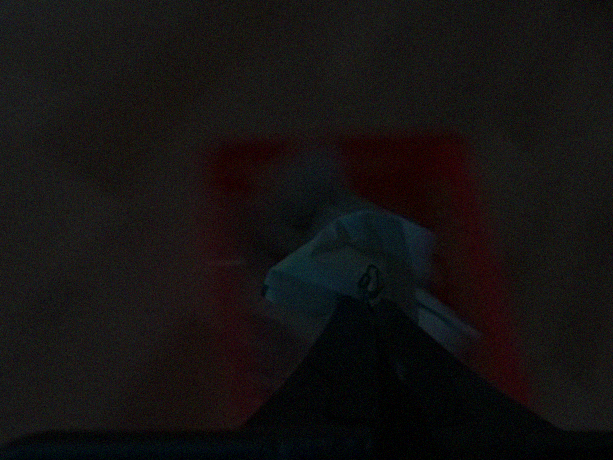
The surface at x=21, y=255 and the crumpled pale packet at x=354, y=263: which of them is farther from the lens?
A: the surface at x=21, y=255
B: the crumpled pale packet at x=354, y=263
A
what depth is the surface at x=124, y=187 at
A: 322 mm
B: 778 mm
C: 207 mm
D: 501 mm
C
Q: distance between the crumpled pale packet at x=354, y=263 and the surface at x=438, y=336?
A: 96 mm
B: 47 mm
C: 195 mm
A
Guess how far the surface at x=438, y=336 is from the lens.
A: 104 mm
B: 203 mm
B
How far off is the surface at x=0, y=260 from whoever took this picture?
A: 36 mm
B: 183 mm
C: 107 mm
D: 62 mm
B
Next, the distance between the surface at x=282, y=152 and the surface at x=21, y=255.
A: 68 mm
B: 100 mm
B
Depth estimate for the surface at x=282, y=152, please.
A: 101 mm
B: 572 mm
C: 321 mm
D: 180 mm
D
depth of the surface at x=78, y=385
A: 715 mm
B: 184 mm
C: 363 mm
B
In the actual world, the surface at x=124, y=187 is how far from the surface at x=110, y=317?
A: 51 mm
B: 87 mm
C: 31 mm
A
